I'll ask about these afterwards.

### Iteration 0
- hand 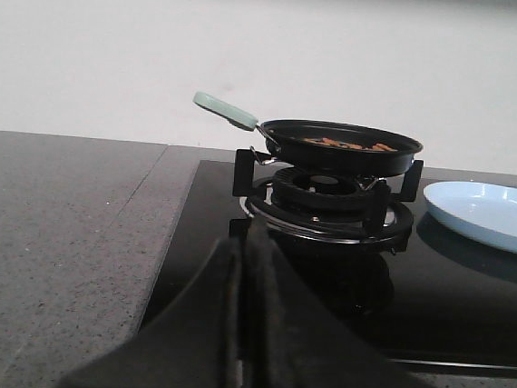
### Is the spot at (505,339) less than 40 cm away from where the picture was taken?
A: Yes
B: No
A

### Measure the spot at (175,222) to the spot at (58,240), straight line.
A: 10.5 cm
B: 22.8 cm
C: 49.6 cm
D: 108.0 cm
A

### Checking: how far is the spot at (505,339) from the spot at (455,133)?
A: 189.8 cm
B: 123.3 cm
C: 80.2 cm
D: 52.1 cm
D


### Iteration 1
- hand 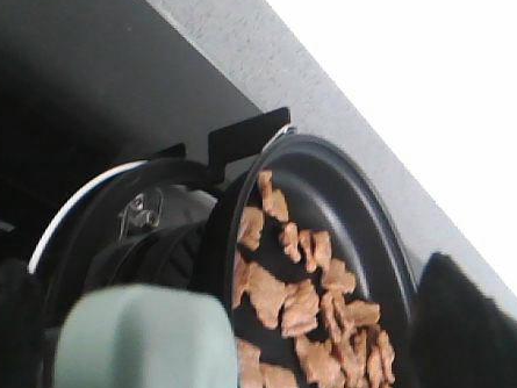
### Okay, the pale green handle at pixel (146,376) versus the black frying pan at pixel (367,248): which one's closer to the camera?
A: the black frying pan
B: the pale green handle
B

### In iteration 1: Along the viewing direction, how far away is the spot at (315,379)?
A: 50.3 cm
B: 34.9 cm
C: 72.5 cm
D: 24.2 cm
D

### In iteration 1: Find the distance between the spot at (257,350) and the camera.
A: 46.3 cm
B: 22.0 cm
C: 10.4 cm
B

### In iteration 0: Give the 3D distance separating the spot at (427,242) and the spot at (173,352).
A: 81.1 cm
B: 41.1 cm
B

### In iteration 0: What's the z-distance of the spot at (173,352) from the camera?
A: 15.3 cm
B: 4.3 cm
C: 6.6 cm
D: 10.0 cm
C

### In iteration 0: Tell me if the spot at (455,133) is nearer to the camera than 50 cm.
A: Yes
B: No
B

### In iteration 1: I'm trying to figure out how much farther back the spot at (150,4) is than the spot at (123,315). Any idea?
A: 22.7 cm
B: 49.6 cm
A

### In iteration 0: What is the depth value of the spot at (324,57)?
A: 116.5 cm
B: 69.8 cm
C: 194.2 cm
B

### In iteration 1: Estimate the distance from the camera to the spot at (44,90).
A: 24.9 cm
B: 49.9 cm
A

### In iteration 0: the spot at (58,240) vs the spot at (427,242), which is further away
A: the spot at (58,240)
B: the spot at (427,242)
B

